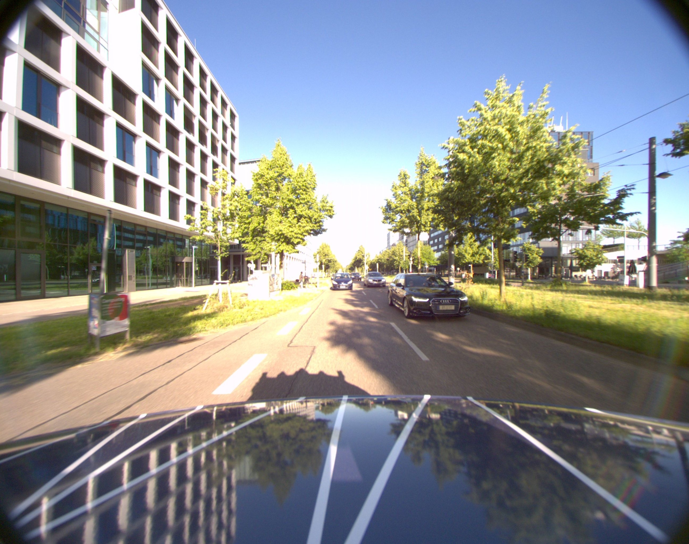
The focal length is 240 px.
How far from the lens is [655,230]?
13.3m

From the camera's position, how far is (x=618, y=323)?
5.99 meters

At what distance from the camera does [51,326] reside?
27.8ft

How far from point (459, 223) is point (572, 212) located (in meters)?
13.6

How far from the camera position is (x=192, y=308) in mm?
11269

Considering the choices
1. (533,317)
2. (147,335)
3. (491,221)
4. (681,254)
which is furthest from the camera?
(681,254)

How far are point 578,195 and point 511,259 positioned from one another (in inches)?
267

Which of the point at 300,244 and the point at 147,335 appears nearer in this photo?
the point at 147,335

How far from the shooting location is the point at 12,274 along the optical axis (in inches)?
561

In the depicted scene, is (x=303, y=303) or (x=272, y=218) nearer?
(x=303, y=303)

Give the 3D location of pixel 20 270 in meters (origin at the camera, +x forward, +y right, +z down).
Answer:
(14.57, -19.59, -0.27)

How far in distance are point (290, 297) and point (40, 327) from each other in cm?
995

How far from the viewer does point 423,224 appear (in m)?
17.1

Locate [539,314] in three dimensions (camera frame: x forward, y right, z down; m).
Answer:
(7.07, 5.65, 1.17)

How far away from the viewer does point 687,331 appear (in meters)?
4.91

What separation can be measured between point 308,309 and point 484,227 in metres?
7.99

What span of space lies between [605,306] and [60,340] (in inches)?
708

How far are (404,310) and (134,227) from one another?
2632 centimetres

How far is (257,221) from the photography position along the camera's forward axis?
1886cm

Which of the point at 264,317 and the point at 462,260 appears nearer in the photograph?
the point at 264,317

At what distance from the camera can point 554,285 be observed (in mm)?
19077

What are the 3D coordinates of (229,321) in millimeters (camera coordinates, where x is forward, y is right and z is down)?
(8094, -3906, 1557)

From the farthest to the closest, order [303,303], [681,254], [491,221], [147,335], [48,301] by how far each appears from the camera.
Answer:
[681,254] > [48,301] > [303,303] > [491,221] > [147,335]
